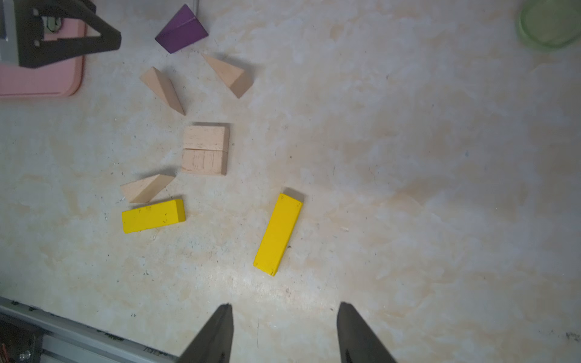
[request] Where along the depth axis is the purple triangular wedge at column 182, row 30, counting from the camera, in cm?
[reply] 26.7 cm.
[request] I'd like to know the distance between the purple triangular wedge at column 182, row 30 and the spot at pixel column 359, row 113. Measure in cm.
[reply] 25.0 cm.
[request] quick check: the spot at pixel column 359, row 113 or the spot at pixel column 178, row 191 closer to cam?
[reply] The spot at pixel column 359, row 113.
[request] Estimate how far from the lens the spot at pixel column 182, row 52 is. Measure in cm.
[reply] 29.2 cm.
[request] What depth does the camera see the spot at pixel column 206, row 340 at, in cm?
[reply] 6.9 cm.
[request] The spot at pixel column 522, row 150 — depth, in cm?
[reply] 20.5 cm.
[request] Camera-to-spot at pixel column 81, row 118 range, in cm?
[reply] 32.9 cm.
